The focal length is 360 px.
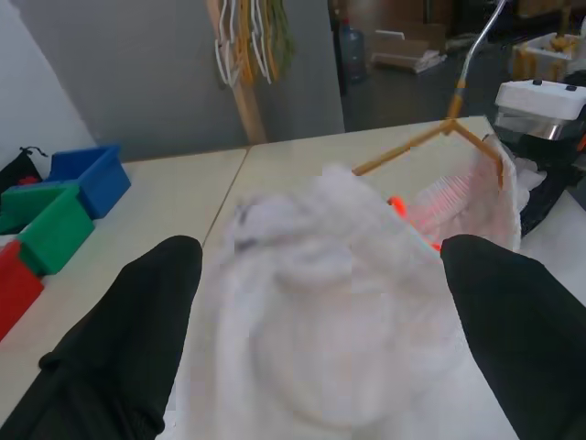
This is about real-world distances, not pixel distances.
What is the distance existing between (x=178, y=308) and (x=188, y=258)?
15 millimetres

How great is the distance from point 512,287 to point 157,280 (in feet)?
0.242

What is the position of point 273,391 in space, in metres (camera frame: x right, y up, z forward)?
(-0.014, -0.130, 0.272)

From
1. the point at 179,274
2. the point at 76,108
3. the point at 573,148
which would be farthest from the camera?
the point at 76,108

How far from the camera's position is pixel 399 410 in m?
0.248

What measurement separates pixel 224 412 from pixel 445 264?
23.1 cm

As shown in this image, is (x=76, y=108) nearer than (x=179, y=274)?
No

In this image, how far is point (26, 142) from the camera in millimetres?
667

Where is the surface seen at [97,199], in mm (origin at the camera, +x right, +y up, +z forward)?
(-315, 35, 577)

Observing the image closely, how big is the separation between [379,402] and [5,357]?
0.410 m

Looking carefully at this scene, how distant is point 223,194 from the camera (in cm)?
56.2

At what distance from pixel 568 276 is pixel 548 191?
8.4 centimetres

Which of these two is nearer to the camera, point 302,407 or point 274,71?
point 302,407

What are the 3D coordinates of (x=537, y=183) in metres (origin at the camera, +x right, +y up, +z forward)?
(0.184, 0.028, 0.266)

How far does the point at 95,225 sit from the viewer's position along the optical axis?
578 mm

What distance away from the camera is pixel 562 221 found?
34.1cm

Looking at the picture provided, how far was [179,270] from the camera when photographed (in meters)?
0.085

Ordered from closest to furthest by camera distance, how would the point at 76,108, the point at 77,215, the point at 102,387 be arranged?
the point at 102,387, the point at 77,215, the point at 76,108

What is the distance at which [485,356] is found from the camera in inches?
3.16

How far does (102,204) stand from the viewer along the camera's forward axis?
0.586m

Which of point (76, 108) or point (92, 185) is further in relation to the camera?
point (76, 108)

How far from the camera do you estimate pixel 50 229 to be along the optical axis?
0.486 m

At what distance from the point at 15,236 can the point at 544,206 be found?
0.566 metres
